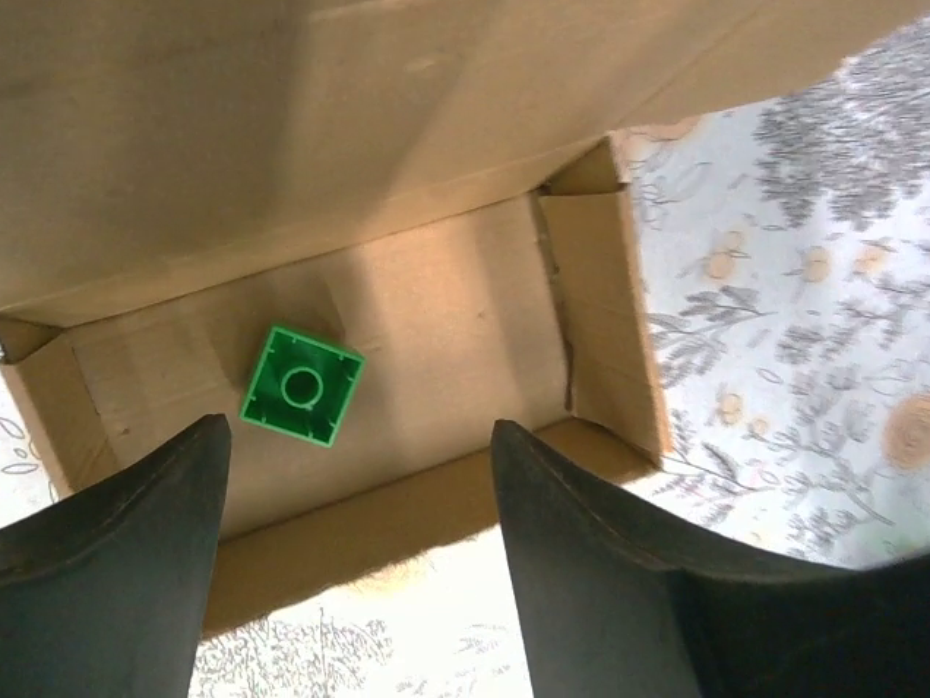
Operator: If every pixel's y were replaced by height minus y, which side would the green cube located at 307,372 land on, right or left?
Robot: Left
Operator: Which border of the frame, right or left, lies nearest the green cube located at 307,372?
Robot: Left
